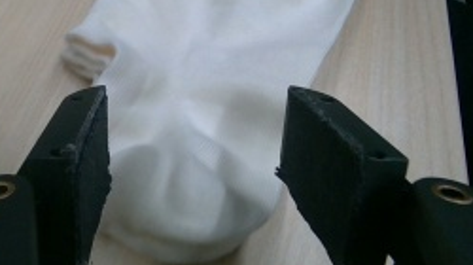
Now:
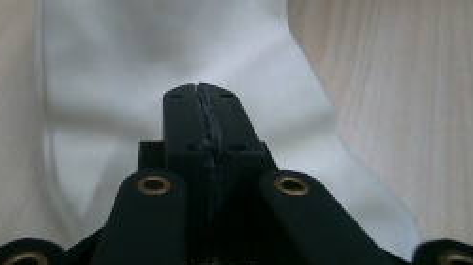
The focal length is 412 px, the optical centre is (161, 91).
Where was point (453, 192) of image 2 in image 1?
[409, 72]
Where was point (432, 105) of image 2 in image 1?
[389, 10]
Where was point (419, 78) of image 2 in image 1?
out of view
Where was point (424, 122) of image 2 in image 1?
[383, 23]
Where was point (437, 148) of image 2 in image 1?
[395, 41]
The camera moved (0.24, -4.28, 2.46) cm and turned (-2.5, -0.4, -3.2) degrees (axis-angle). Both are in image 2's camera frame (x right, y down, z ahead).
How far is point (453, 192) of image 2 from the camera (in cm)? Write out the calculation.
Same point in image 1: (409, 72)
Lens distortion: small
With the camera's turn undone = (409, 72) rotated by (2.5, 0.4, 3.2) degrees = (415, 68)
Parallax in y = 68 - 192 = -124 px
Pixels from centre = 68 - 91 = -23 px
Depth = (focal length · move down - pixels from centre · move ahead) / parallax = (412 · (-4.28) - (-23) · 2.46) / (-124) = (-1763.36 - (-56.58)) / (-124) = -1706.78 / (-124) = 13.8 cm
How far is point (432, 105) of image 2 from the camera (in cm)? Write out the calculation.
Same point in image 1: (389, 10)
Lens distortion: small
With the camera's turn undone = (389, 10) rotated by (2.5, 0.4, 3.2) degrees = (400, 4)
Parallax in y = 4 - 105 = -101 px
Pixels from centre = 4 - 91 = -87 px
Depth = (focal length · move down - pixels from centre · move ahead) / parallax = (412 · (-4.28) - (-87) · 2.46) / (-101) = (-1763.36 - (-214.02)) / (-101) = -1549.34 / (-101) = 15.3 cm
